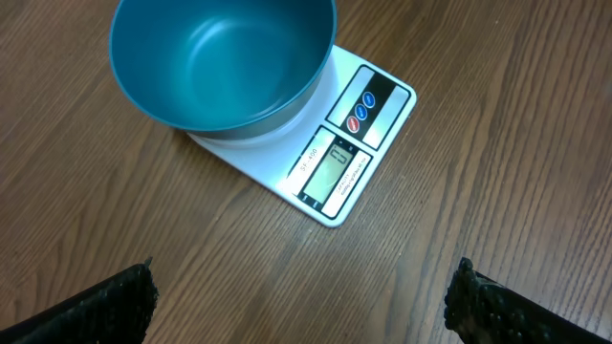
A gripper closing on the display needs an opening of about 0.021 m.
The longest measurement of the display is around 0.052 m.
